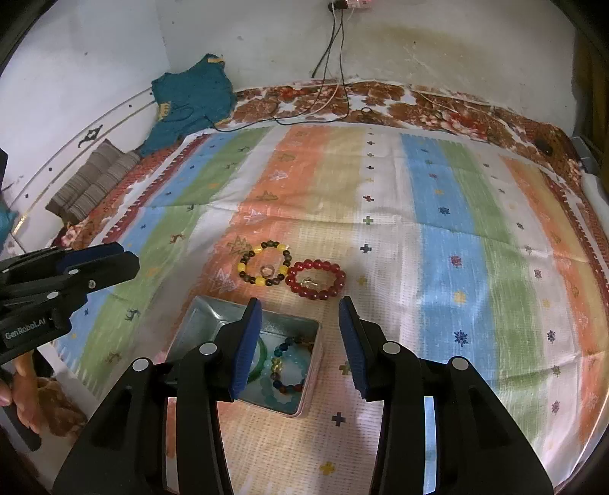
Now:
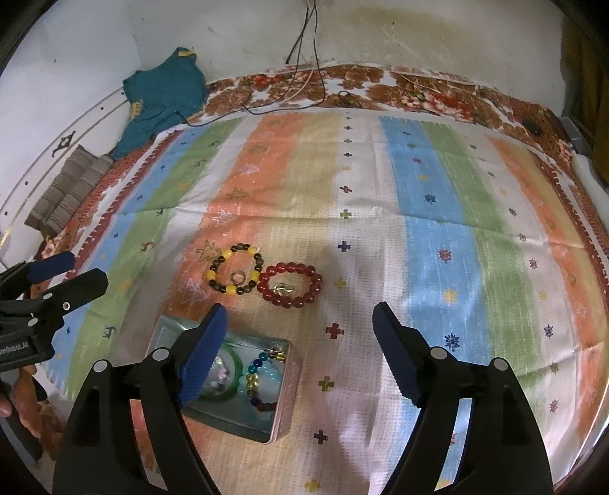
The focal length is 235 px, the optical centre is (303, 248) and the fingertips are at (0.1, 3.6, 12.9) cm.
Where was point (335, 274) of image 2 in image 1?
[358, 272]
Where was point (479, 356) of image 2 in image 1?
[485, 353]
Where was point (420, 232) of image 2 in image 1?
[434, 239]
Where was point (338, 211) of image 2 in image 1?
[361, 217]
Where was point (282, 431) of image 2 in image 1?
[302, 414]
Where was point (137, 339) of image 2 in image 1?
[162, 322]
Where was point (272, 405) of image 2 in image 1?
[295, 387]
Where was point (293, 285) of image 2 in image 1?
[318, 280]
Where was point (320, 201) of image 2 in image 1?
[345, 208]
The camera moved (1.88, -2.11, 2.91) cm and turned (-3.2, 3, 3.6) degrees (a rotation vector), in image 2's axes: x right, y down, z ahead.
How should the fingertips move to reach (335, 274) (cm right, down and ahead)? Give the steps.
Match in image 1: (358, 272)
Lens distortion: small
Without the rotation = (358, 272) rotated by (3.2, -3, -3.6) degrees = (346, 256)
Disparity in y = 256 - 274 = -18 px
Pixels from centre = 256 - 248 = 8 px
Depth = (focal length × move down - pixels from centre × move ahead) / disparity = (235 × (-2.11) - 8 × 2.91) / (-18) = (-495.85 - 23.28) / (-18) = -519.13 / (-18) = 28.8 cm
Right of the camera = (x - centre x) × depth / focal length = (335 - 303) × 28.8 / 235 = 3.9 cm
Down from the camera = (y - centre y) × depth / focal length = (274 - 248) × 28.8 / 235 = 3.2 cm
From the fingertips = (right, down, depth) - fingertips = (3.9, 3.2, 28.8) - (0.1, 3.6, 12.9) = (3.8, -0.4, 15.9) cm
Would the fingertips close on that exact spot? no
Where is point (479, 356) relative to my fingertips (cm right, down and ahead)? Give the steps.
Match in image 1: (485, 353)
Lens distortion: too large to triangulate
Depth ≈ 19.2 cm
Right of the camera ≈ 20.2 cm
Down from the camera ≈ 12.4 cm
From the fingertips = (right, down, depth) - fingertips = (20.2, 12.4, 19.2) - (0.1, 3.6, 12.9) = (20.1, 8.8, 6.3) cm
Would the fingertips close on that exact spot? no
